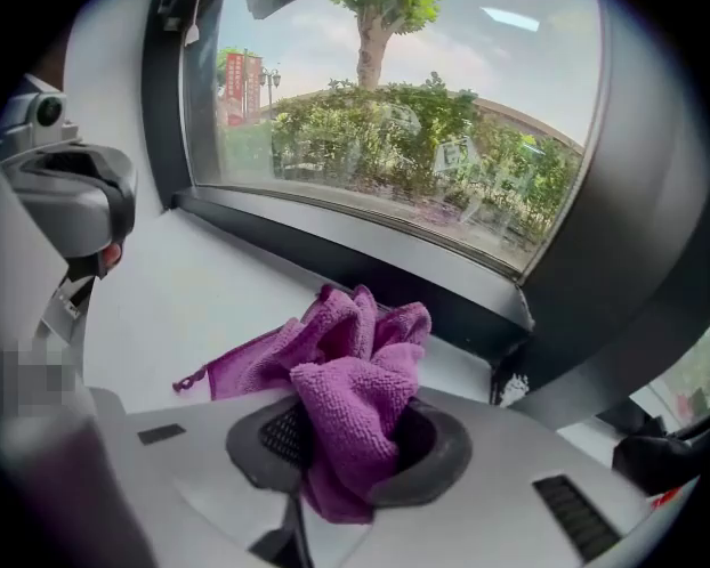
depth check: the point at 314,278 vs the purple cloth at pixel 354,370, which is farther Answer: the point at 314,278
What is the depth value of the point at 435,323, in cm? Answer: 13.6 centimeters
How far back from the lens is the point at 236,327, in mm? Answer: 138 millimeters
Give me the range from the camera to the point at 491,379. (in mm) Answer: 111 millimeters
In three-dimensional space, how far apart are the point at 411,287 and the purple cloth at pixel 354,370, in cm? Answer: 8.4 centimeters
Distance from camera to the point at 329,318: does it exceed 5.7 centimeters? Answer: yes
